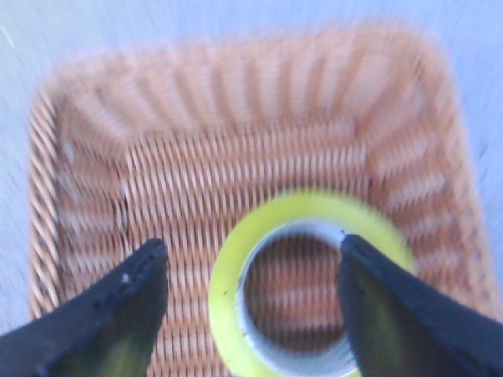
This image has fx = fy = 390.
- lateral correction for the yellow tape: right
- jaw tip to the brown wicker basket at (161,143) distance (centimeters): 17.9
- the yellow tape forward distance from tips along the approach axis (centimeters): 10.3
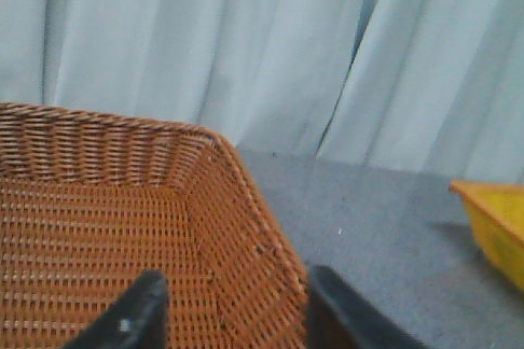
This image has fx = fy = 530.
- lateral correction for the brown wicker basket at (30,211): left
- the brown wicker basket forward distance from tips along the approach axis (centimeters): 28.1
